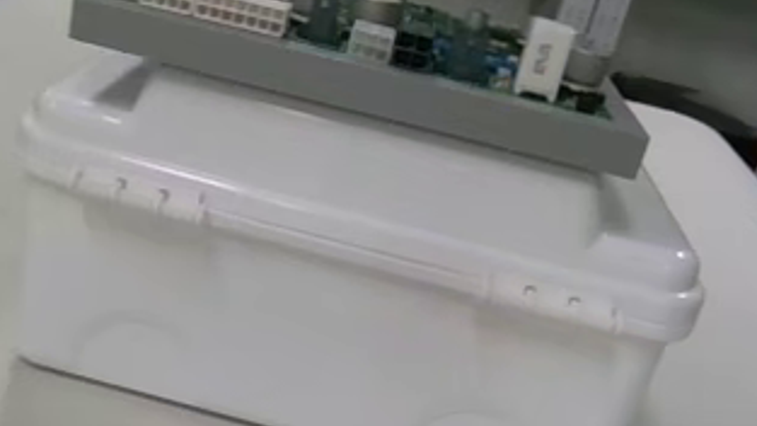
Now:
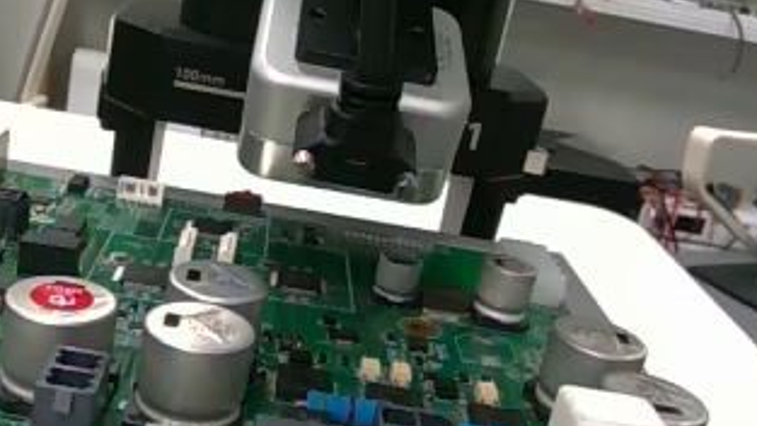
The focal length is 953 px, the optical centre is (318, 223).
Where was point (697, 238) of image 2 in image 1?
out of view
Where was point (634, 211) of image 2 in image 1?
[751, 169]
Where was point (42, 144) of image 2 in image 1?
hidden
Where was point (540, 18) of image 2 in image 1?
out of view
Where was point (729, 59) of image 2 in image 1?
out of view
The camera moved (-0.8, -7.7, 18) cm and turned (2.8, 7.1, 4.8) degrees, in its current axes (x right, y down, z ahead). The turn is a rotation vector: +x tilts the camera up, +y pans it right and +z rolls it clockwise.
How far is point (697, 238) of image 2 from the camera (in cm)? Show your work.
Same point in image 1: out of view, so can't triangulate
Depth ≈ 280.6 cm
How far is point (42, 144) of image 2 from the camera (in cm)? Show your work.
Same point in image 1: hidden, so can't triangulate
Depth ≈ 75.4 cm
